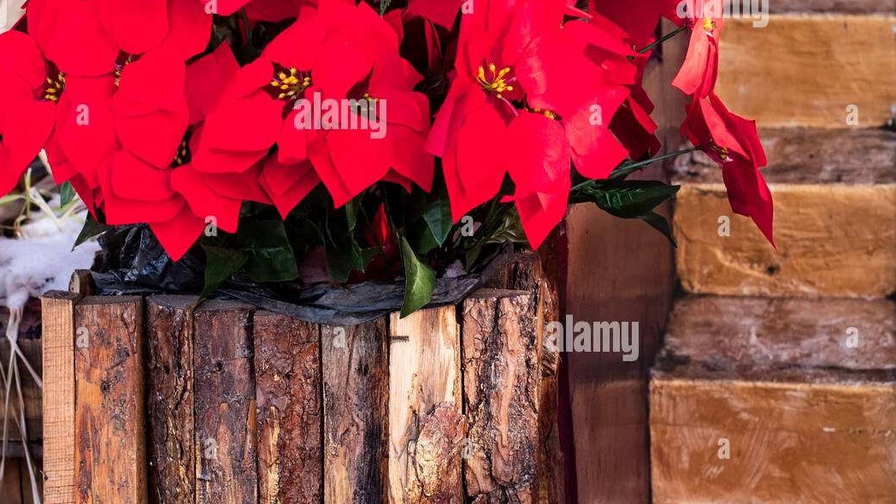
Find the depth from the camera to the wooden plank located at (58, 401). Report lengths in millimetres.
About 1646mm
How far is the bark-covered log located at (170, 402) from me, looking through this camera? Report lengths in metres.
About 1.620m
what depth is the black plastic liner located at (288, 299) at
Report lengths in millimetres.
About 1604mm
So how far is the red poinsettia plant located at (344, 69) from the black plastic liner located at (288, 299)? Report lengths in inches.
About 10.3in
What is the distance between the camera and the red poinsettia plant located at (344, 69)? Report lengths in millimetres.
About 1443mm
